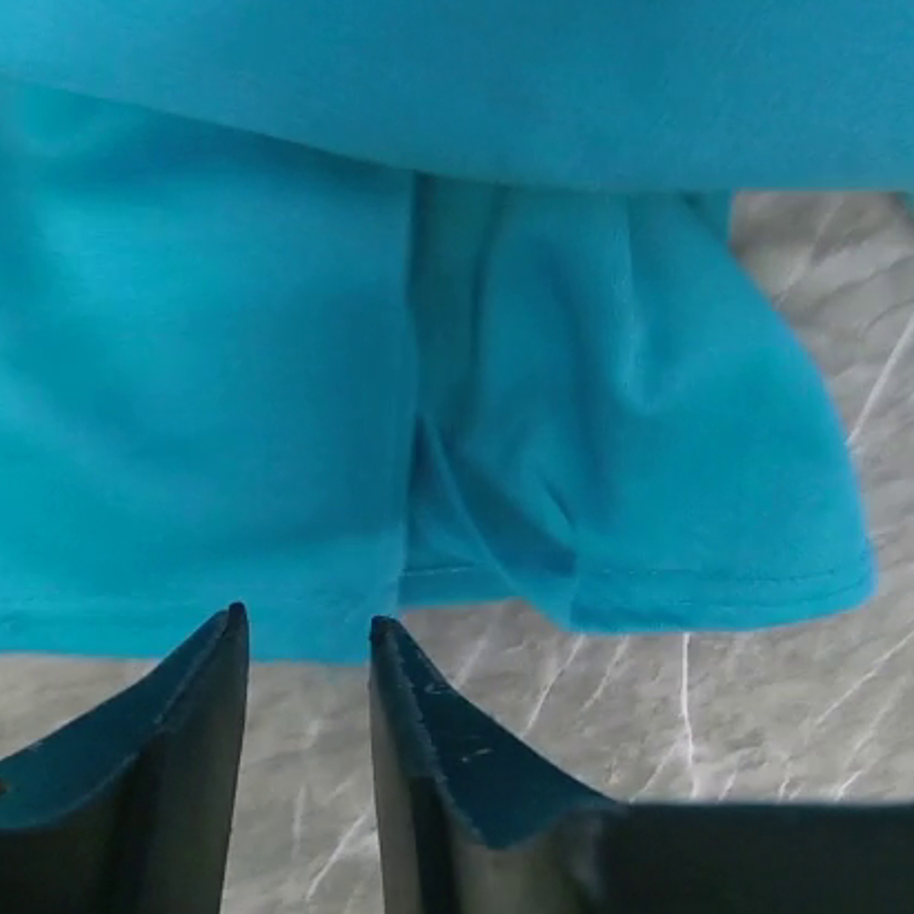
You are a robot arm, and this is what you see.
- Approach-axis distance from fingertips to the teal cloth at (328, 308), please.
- ~5.5 centimeters
